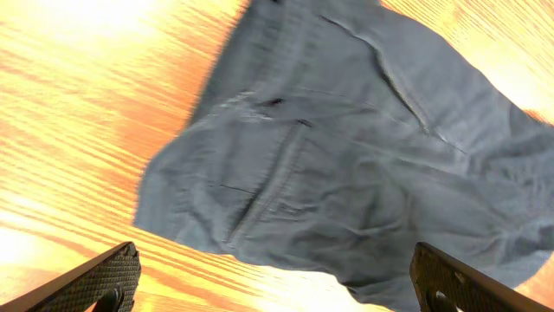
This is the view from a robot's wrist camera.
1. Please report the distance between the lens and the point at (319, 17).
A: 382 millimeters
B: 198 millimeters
B
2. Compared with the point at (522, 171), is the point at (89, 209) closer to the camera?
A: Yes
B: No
A
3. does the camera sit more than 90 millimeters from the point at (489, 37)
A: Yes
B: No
A
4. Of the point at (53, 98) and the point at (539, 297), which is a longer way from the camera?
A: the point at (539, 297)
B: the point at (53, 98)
A
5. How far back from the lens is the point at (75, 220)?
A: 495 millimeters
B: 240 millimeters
B
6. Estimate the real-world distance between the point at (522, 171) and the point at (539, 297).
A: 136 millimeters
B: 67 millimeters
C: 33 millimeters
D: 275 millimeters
D
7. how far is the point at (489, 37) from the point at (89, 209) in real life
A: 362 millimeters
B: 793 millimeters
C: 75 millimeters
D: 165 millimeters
A
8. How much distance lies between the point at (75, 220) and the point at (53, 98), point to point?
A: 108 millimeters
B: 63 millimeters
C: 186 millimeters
A
